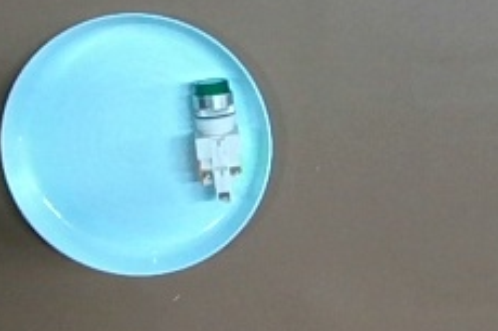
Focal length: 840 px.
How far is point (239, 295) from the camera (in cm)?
60.8
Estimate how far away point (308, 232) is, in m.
0.600
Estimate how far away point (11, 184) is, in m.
0.571
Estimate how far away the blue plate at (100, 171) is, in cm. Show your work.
Real span: about 18.5 cm
Opposite edges: (1, 144), (271, 144)
Span in pixels = 271 - 1 = 270 px
Distance from the camera = focal length * real span / span in pixels = 840 * 18.5 / 270 = 57.6 cm
